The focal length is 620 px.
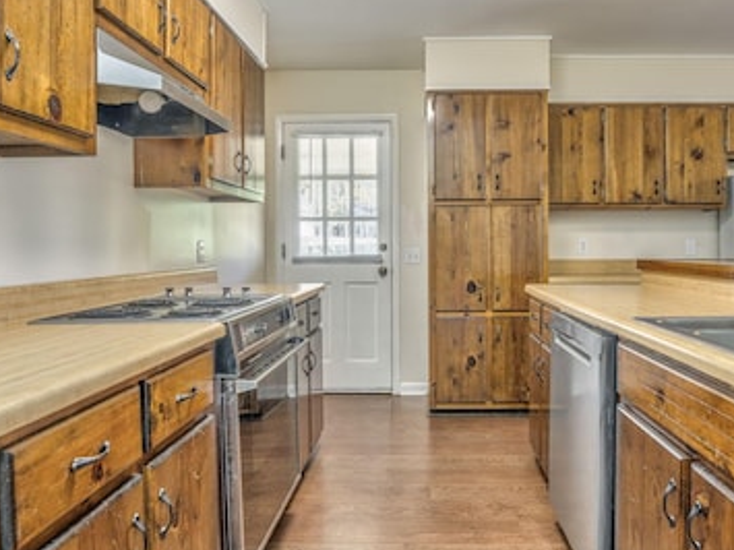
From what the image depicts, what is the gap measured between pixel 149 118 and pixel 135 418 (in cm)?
152

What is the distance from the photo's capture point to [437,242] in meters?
4.03

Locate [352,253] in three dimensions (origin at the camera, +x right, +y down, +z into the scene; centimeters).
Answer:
(-9, -16, 469)

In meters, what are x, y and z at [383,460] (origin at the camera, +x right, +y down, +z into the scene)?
(0.10, 0.95, 3.20)

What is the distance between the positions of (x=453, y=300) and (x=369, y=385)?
1.08 meters

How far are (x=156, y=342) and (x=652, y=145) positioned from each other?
3.80 m

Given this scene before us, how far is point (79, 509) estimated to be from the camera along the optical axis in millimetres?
1093

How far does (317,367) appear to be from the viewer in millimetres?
3146

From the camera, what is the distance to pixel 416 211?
4609 millimetres

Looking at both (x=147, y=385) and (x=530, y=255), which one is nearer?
(x=147, y=385)

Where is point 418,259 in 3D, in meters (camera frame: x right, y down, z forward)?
(0.40, -0.12, 4.62)

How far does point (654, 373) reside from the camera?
1397mm

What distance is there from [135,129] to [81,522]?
1793 mm

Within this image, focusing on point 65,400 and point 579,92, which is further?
point 579,92

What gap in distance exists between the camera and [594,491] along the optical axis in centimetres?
175

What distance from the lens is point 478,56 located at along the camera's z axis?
156 inches

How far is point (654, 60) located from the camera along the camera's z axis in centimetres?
422

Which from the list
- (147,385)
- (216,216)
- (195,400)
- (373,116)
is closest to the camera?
(147,385)

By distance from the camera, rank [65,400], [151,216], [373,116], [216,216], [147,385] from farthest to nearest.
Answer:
[373,116]
[216,216]
[151,216]
[147,385]
[65,400]

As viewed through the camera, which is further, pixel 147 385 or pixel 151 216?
pixel 151 216

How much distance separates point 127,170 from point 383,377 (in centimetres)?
259

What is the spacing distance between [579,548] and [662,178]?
3023mm

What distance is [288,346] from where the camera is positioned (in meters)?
2.45
